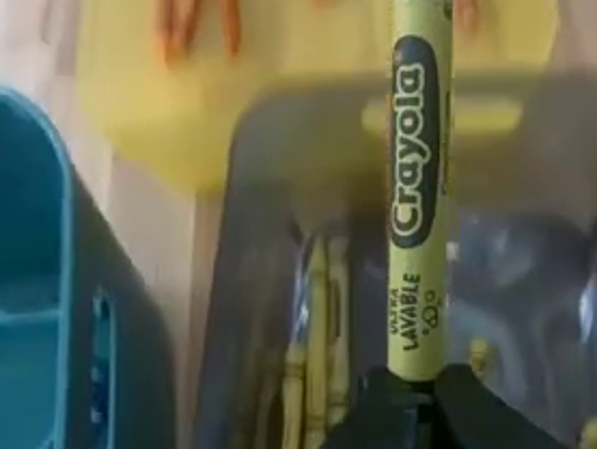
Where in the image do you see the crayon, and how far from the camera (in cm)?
[410,147], 9.7 cm

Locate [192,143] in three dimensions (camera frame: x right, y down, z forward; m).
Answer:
(-0.045, -0.034, 0.308)

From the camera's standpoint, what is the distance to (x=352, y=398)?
0.273m

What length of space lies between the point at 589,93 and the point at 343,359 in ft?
0.440

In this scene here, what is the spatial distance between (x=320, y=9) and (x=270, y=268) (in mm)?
145

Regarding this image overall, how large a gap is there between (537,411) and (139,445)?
5.79 inches

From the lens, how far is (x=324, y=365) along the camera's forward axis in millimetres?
275

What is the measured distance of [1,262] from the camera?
1.022 ft

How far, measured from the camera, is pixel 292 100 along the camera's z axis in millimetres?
250

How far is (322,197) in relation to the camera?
0.318m

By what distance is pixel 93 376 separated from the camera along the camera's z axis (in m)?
0.217

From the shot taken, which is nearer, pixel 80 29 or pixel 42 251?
pixel 42 251

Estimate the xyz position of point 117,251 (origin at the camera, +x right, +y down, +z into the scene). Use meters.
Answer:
(-0.062, 0.010, 0.246)

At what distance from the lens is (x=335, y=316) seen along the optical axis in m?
0.287

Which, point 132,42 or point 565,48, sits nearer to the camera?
point 565,48

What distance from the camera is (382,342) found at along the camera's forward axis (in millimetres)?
282

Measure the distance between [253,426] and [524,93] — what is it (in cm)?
16.3
